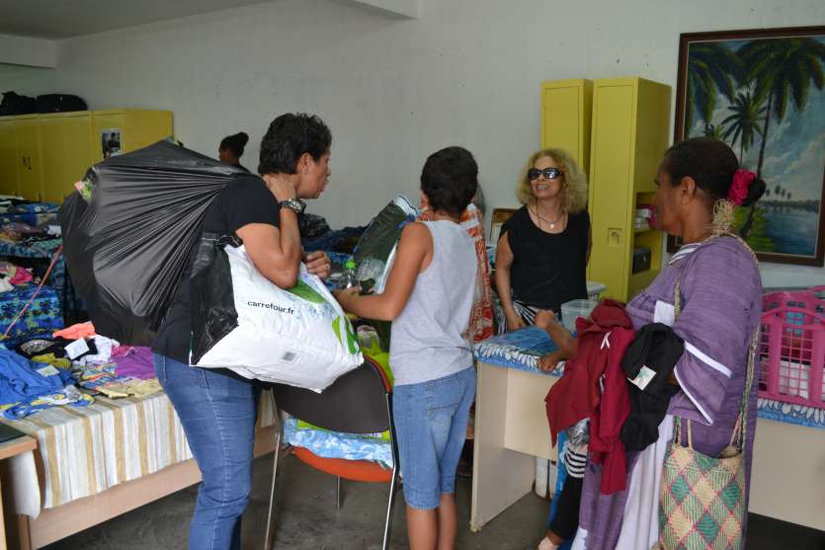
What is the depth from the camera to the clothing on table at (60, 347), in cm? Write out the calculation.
Edge pixels: (14, 348), (97, 348)
Real size parallel to the image plane ≈ 30.3 cm
Size in pixels = 97 − 14 = 83 px
Focal length ≈ 690 px
Depth = focal length × real size ÷ size in pixels = 690 × 30.3 ÷ 83 = 251.9 cm
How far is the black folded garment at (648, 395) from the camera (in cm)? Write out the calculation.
Edge pixels: (656, 322), (639, 452)
Real size parallel to the image plane ≈ 28.1 cm
Size in pixels = √((656 − 639)² + (452 − 322)²) = 131 px
Depth = focal length × real size ÷ size in pixels = 690 × 28.1 ÷ 131 = 148.0 cm
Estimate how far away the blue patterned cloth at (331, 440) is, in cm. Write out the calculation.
Edge pixels: (283, 431), (392, 450)
Real size parallel to the image plane ≈ 34.2 cm
Size in pixels = √((392 − 283)² + (450 − 431)²) = 111 px
Depth = focal length × real size ÷ size in pixels = 690 × 34.2 ÷ 111 = 212.6 cm
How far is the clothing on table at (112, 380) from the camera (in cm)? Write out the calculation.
Edge pixels: (78, 383), (159, 383)
Real size parallel to the image plane ≈ 27.2 cm
Size in pixels = 159 − 78 = 81 px
Depth = focal length × real size ÷ size in pixels = 690 × 27.2 ÷ 81 = 231.7 cm
